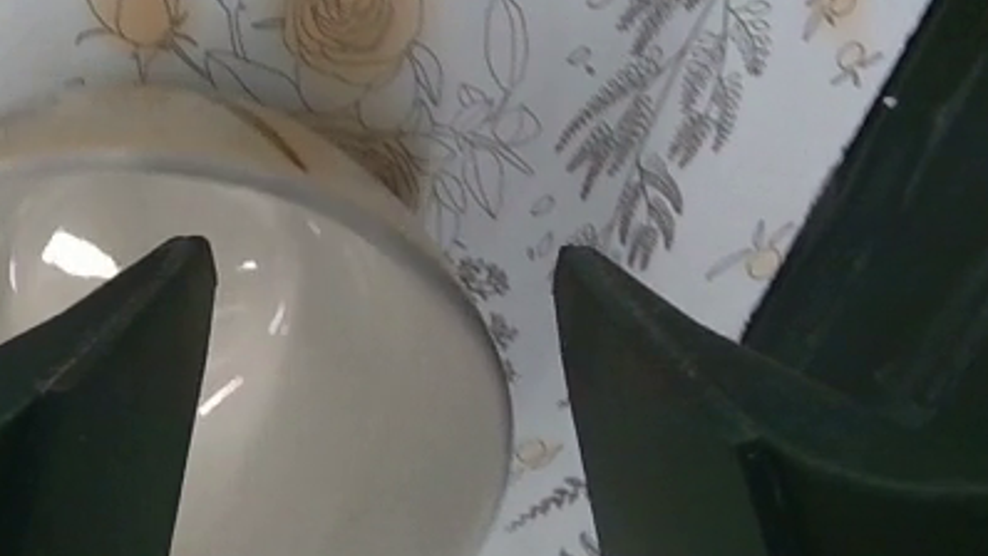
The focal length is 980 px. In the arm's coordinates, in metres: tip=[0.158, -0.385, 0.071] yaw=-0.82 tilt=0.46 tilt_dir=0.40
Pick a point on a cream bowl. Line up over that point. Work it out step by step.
Cream bowl: at (346, 472)
Spot straight below the gripper: (342, 132)
Offset right in the picture ≈ -0.004 m
Offset up in the picture ≈ -0.057 m
Picture right, in the arm's axes = (cos(yaw), sin(yaw)) = (cos(-0.82), sin(-0.82)) = (0.682, -0.731)
Picture up, in the arm's axes = (-sin(yaw), cos(yaw)) = (0.731, 0.682)
Move = offset right * picture right + offset up * picture up = -0.004 * (0.682, -0.731) + (-0.057) * (0.731, 0.682) = (-0.044, -0.036) m
Target = tip + move = (0.158, -0.385) + (-0.044, -0.036) = (0.114, -0.421) m
Distance to move = sqrt((-0.044)^2 + (-0.036)^2) = 0.057 m
Lined up before moving (within 0.02 m)? 0.057 >= 0.02, so no
